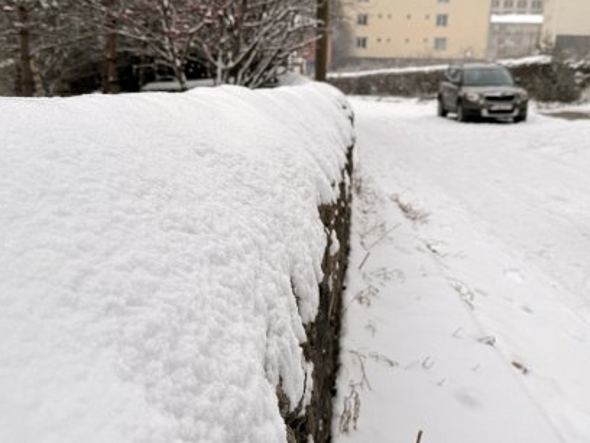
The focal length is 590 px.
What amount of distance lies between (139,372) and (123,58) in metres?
15.0

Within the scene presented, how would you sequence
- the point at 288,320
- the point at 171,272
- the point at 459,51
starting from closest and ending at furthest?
the point at 171,272, the point at 288,320, the point at 459,51

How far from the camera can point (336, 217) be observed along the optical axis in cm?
300

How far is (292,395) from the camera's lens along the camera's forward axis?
1.31 meters

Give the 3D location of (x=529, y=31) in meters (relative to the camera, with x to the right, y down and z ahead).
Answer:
(27.45, -22.18, 68.11)

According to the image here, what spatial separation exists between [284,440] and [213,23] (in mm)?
8304

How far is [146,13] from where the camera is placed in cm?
932

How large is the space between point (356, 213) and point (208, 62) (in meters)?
4.84

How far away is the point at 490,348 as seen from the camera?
3.08 m

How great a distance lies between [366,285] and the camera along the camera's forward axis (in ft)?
12.6

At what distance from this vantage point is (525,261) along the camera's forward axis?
193 inches

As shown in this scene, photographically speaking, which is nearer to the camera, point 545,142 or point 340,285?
point 340,285

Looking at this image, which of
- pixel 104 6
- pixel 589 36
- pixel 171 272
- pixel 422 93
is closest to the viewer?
pixel 171 272

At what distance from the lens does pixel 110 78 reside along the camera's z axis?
10.9 meters

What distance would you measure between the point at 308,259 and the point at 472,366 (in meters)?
1.50

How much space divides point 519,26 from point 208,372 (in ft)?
246

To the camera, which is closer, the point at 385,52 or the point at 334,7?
the point at 334,7

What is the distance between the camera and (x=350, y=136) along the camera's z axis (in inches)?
253

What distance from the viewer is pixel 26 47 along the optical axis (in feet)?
34.3

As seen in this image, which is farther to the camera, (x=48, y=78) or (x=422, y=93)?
(x=422, y=93)

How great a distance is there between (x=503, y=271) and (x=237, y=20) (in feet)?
19.4

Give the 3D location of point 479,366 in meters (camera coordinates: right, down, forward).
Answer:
(0.92, 0.72, 2.89)

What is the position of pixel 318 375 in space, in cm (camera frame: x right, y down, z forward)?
(7, 48, 181)
